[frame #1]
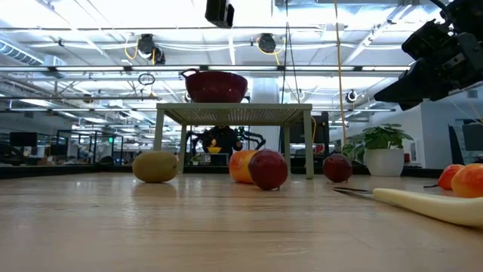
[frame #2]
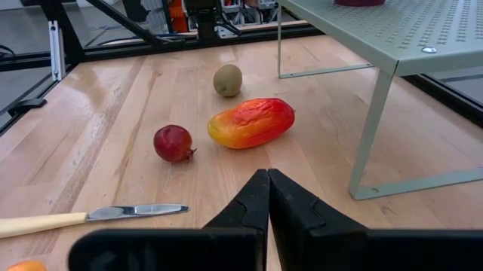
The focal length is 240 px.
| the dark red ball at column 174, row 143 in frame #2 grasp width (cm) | 5 |
